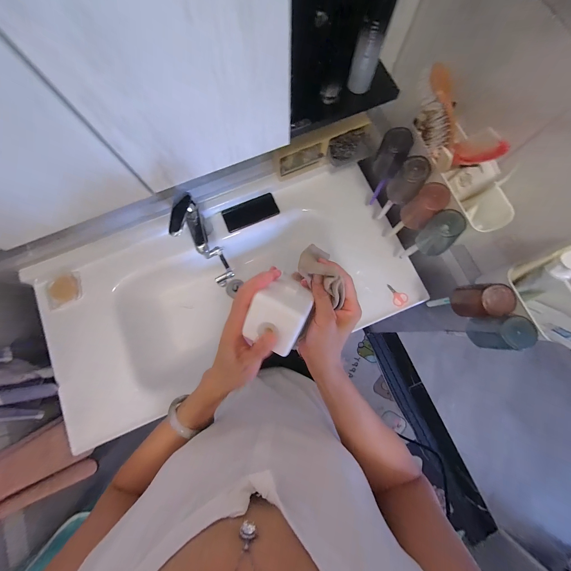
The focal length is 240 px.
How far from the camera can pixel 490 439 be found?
137.3 centimetres

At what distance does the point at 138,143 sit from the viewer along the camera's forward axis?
31.0cm

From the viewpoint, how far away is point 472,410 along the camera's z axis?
1.427m

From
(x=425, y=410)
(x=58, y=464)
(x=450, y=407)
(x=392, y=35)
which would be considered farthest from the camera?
(x=450, y=407)

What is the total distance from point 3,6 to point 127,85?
8.7 cm

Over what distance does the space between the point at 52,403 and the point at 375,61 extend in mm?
1018

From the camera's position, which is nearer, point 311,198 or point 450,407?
point 311,198

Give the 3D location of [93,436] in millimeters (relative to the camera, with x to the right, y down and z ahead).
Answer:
(-489, 383, 612)

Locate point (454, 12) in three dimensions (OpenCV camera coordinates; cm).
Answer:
(27.5, -44.5, 39.3)

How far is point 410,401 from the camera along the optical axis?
1322mm

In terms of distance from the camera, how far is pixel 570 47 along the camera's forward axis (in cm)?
29.6

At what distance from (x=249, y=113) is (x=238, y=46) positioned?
0.265 ft

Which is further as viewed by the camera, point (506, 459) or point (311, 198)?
point (506, 459)

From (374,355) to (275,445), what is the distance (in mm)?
1210

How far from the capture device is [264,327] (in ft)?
0.866

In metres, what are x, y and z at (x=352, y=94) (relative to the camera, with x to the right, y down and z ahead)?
(0.122, -0.348, 0.439)

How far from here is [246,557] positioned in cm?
17.4

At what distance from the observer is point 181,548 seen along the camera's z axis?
18.1 cm

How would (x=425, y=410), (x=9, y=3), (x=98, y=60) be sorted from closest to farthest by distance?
(x=9, y=3)
(x=98, y=60)
(x=425, y=410)

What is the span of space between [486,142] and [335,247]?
0.448m

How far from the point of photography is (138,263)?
71.3cm

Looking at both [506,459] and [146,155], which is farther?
[506,459]

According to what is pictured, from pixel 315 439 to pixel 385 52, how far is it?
30.00 inches
